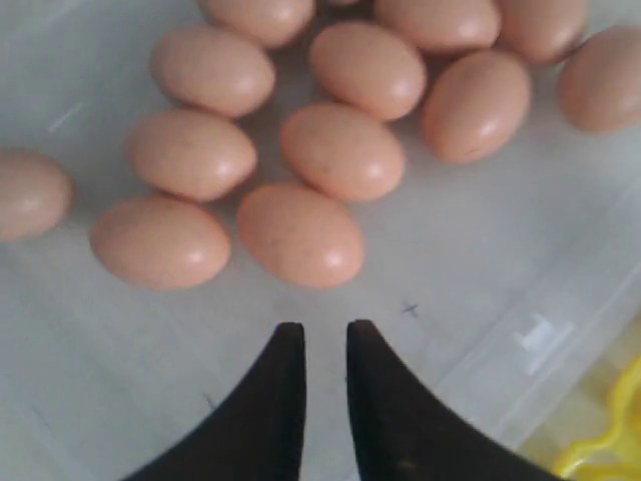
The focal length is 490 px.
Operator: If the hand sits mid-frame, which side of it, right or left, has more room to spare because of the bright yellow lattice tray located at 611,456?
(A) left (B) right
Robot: A
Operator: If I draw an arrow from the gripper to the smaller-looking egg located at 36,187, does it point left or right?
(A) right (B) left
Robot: B
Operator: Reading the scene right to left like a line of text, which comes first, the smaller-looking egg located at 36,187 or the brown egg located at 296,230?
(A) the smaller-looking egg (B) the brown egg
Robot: B
